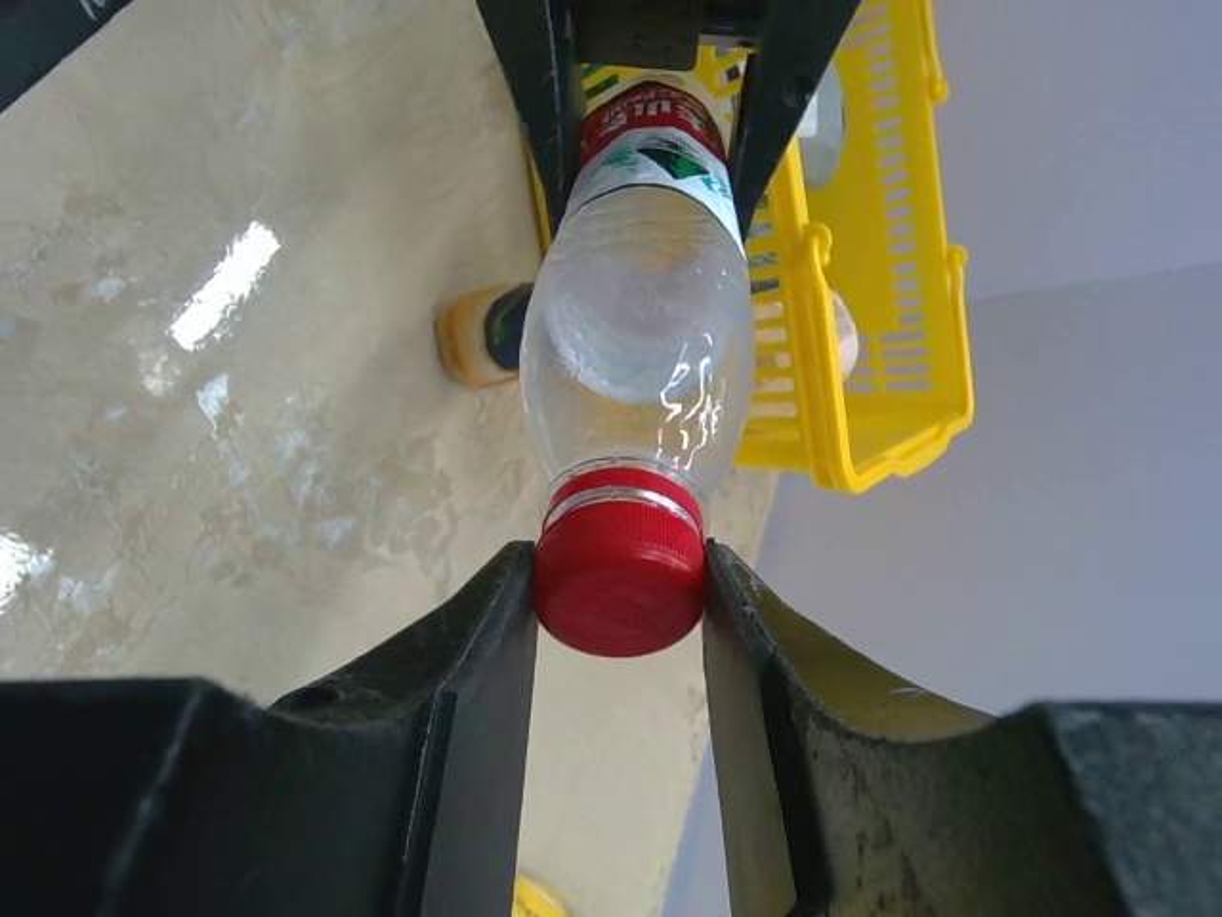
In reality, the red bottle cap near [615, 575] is 3.0 cm wide.
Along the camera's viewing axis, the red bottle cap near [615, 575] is 12.6 cm out.
